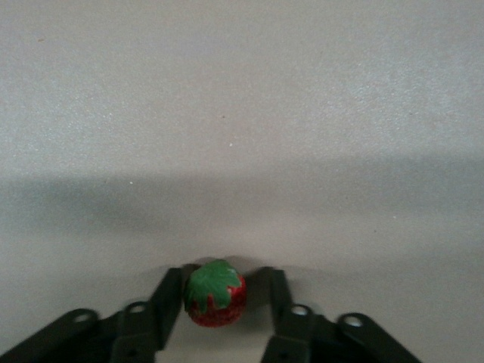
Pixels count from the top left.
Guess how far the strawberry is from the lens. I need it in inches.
~5.2 inches
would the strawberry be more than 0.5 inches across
Yes
